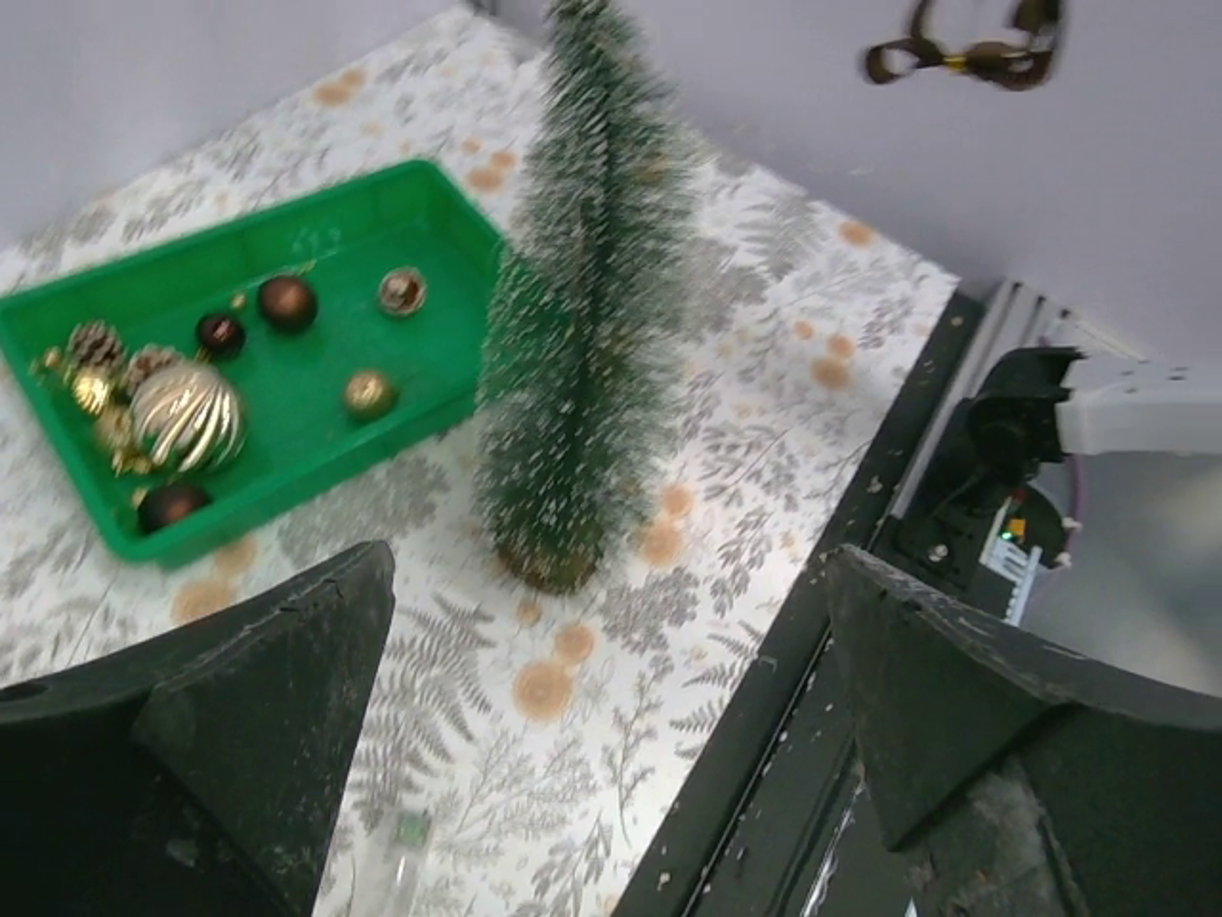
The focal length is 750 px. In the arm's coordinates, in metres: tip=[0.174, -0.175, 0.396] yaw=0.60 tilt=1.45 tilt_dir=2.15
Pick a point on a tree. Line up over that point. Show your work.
Tree: pixel (587, 306)
Spot straight below the gripper: (509, 827)
Error right in the picture ~ 0.008 m
Error up in the picture ~ 0.197 m
Picture right, in the arm's axes = (cos(yaw), sin(yaw)) = (cos(0.60), sin(0.60)) = (0.825, 0.565)
Picture up, in the arm's axes = (-sin(yaw), cos(yaw)) = (-0.565, 0.825)
Move = error right * picture right + error up * picture up = 0.008 * (0.825, 0.565) + 0.197 * (-0.565, 0.825) = (-0.105, 0.167) m
New position = tip + move = (0.174, -0.175) + (-0.105, 0.167) = (0.069, -0.008) m
Distance to move = sqrt((-0.105)**2 + 0.167**2) = 0.197 m
Lined up before moving (within 0.02 m)? 0.197 >= 0.02, so no
